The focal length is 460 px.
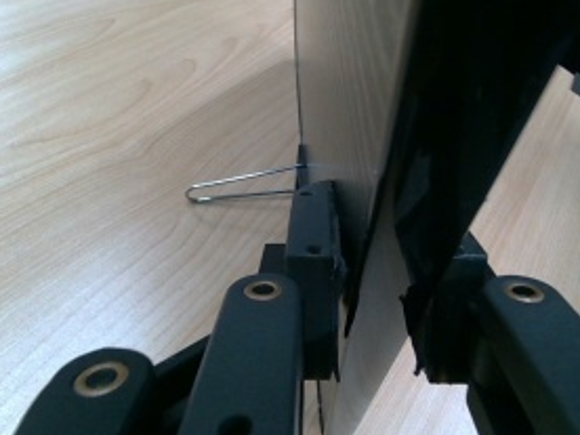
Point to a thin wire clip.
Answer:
[242,185]

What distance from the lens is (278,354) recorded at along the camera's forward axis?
62mm

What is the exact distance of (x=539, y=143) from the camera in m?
0.422

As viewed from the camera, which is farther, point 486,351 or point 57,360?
point 57,360

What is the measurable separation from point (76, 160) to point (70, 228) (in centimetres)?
4.5

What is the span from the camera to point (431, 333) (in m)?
0.080

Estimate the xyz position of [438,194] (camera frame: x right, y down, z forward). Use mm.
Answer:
(21, -3, 62)

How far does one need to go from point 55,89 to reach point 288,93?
0.523 feet

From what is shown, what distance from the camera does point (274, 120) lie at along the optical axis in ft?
1.099

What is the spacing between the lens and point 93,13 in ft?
1.118

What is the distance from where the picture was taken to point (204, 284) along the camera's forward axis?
25.2 cm

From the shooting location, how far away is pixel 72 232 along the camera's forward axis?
0.247m

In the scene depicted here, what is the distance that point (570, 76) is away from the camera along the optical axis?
1.703ft

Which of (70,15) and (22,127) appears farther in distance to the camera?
(70,15)

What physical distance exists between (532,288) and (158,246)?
0.215 metres

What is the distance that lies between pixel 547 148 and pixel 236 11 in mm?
315

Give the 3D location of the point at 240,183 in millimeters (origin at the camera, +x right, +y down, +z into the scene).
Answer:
(-31, -22, 295)

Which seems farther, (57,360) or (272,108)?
(272,108)
